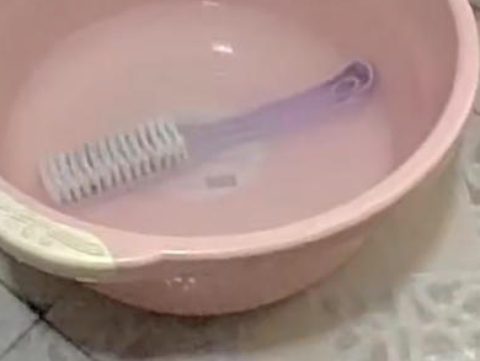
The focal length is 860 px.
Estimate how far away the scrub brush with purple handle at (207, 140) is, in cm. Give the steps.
Edges: (42, 185), (375, 70)
Actual span ≈ 23.0 cm
Span in the image = √((375 − 42)² + (185 − 70)²) = 352 px
Depth = focal length × actual span ÷ span in the image = 860 × 23.0 ÷ 352 = 56.2 cm
